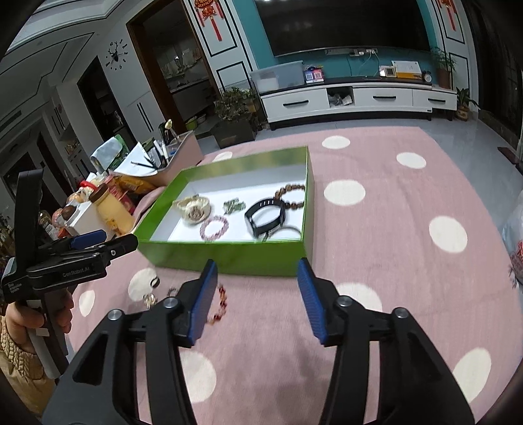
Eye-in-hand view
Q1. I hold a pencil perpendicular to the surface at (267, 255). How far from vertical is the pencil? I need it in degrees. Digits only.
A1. 90

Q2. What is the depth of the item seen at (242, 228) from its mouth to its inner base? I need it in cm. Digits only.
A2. 7.3

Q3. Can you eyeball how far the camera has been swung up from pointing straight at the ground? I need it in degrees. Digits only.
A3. 50

